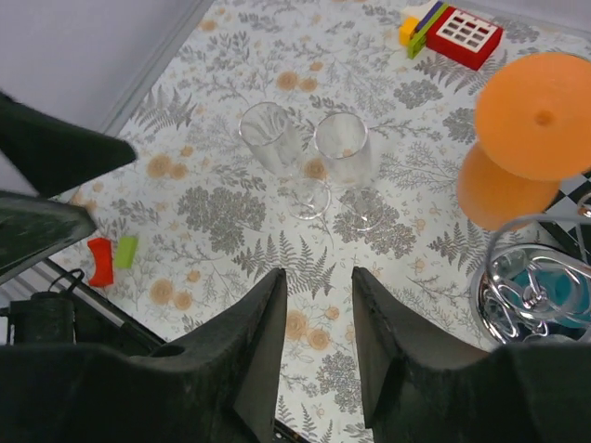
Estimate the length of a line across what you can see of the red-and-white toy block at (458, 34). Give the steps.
Actual size ≈ 9.8 cm
Opposite edges: (435, 23), (491, 51)
Size in pixels = sqrt((491 - 435)^2 + (51 - 23)^2) = 63 px
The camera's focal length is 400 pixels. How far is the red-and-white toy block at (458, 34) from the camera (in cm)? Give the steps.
Depth = focal length * actual size / size in pixels = 400 * 9.8 / 63 = 62.2 cm
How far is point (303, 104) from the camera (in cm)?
66.7
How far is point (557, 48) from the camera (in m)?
0.610
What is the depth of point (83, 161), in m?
0.263
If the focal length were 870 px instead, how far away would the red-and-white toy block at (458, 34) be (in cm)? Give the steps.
Depth = focal length * actual size / size in pixels = 870 * 9.8 / 63 = 135.3 cm
